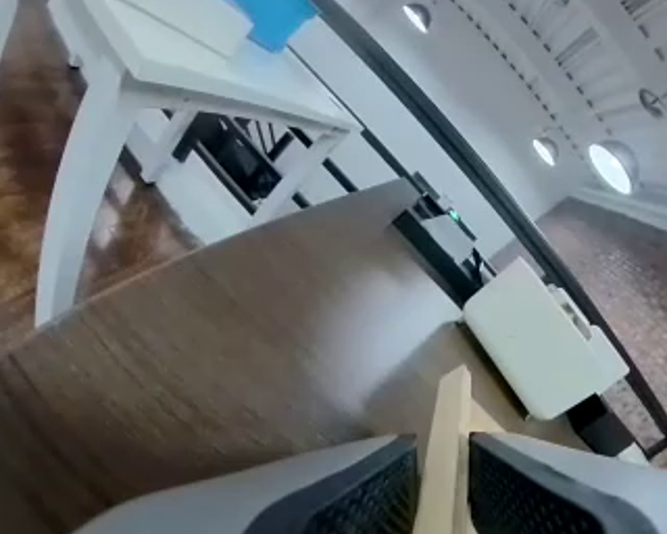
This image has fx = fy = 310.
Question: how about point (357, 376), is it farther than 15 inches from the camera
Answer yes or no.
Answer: No

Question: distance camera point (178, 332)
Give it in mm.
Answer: About 161 millimetres

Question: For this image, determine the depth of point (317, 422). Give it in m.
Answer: About 0.18 metres

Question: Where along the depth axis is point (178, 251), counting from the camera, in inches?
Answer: About 48 inches

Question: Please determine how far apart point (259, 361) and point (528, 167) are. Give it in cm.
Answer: About 592 centimetres

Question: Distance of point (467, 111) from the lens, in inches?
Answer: About 185 inches

